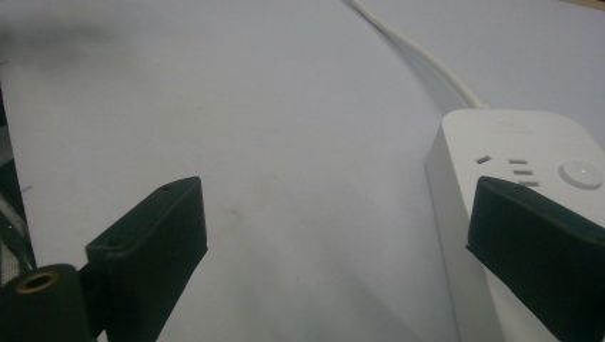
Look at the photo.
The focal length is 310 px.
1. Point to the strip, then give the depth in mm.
<525, 141>, 140 millimeters
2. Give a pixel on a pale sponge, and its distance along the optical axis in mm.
I don't see the pale sponge anywhere in the frame.
